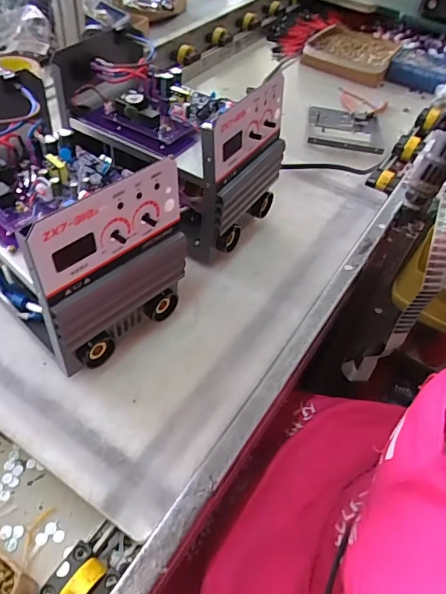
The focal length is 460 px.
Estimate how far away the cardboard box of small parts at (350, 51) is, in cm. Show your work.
Edge pixels: (307, 40), (388, 68)
Real size ≈ 22.5 cm
Size in the image = √((388 - 307)² + (68 - 40)²) = 86 px
Distance = focal length · real size / size in the image = 460 · 22.5 / 86 = 120.3 cm
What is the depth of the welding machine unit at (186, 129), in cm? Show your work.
Edge pixels: (54, 80), (283, 80)
Real size ≈ 29.2 cm
Size in the image = 283 - 54 = 229 px
Distance = focal length · real size / size in the image = 460 · 29.2 / 229 = 58.7 cm
